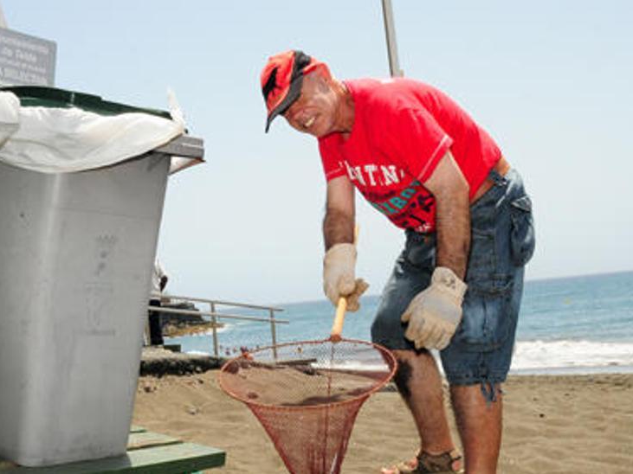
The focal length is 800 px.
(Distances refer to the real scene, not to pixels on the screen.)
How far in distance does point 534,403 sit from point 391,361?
4.46 m

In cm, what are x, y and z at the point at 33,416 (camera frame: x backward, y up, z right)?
(-258, -60, -94)

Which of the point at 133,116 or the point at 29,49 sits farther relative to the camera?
the point at 29,49

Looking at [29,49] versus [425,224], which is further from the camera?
[29,49]

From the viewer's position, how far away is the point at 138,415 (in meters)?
5.36

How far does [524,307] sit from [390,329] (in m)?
78.1

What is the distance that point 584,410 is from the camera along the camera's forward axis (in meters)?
6.42

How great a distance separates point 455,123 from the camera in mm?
2933

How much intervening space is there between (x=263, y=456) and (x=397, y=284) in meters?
1.37

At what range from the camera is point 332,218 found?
134 inches

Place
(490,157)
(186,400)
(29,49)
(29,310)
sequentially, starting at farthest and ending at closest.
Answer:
(186,400) → (29,49) → (490,157) → (29,310)

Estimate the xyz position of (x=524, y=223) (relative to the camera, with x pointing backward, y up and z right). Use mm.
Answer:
(-2982, 49, 748)

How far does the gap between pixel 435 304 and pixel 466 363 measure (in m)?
0.28

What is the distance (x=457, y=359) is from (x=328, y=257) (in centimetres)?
70

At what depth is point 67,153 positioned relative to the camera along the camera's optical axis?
247 centimetres

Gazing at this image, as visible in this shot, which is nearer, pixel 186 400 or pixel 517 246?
pixel 517 246

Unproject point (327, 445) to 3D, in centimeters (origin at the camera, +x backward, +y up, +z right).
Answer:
(-257, -67, 3)

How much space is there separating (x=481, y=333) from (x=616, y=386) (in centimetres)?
725

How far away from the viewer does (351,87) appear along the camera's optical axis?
2943 mm

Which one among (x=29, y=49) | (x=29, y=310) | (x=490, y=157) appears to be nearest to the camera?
(x=29, y=310)

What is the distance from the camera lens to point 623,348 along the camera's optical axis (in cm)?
3311

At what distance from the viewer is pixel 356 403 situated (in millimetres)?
2548

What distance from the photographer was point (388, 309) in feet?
10.6
